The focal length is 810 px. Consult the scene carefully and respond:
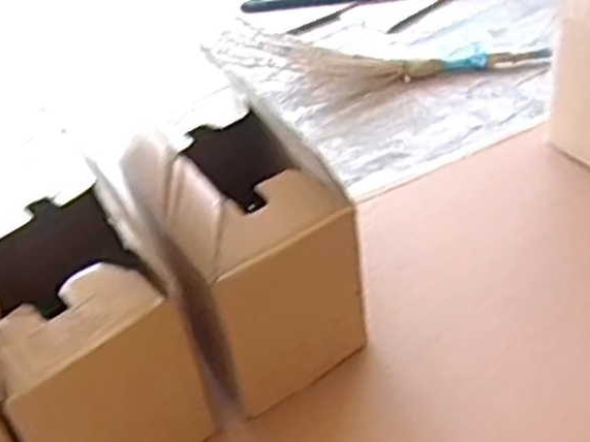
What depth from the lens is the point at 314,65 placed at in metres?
2.637

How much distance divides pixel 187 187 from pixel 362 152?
177.2 centimetres

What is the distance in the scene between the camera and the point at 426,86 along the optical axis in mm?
2471

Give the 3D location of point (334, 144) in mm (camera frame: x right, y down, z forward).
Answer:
(114, -223, 2355)

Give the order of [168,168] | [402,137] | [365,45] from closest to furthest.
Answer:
[168,168] < [402,137] < [365,45]

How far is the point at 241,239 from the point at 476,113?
188.7 cm

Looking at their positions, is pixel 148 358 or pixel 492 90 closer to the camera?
pixel 148 358

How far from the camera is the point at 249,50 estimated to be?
2574 millimetres

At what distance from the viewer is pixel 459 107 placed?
240.4 centimetres

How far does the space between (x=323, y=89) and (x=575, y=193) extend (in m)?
1.725

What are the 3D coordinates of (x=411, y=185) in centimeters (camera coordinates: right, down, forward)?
(13.2, -4.0, 91.9)

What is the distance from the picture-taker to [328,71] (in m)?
2.564

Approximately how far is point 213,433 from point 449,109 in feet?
6.198

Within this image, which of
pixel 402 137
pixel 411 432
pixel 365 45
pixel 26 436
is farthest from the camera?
pixel 365 45

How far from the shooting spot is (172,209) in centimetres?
61.0

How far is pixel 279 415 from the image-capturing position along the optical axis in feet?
2.196

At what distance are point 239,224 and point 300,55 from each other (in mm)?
2156

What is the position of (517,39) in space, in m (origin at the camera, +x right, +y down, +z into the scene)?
(0.741, -0.605, 2.713)

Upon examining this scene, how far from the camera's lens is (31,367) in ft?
1.728

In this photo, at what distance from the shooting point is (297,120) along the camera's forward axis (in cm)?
245.7

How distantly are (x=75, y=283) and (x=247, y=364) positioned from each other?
0.152m

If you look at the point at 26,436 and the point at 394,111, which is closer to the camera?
the point at 26,436
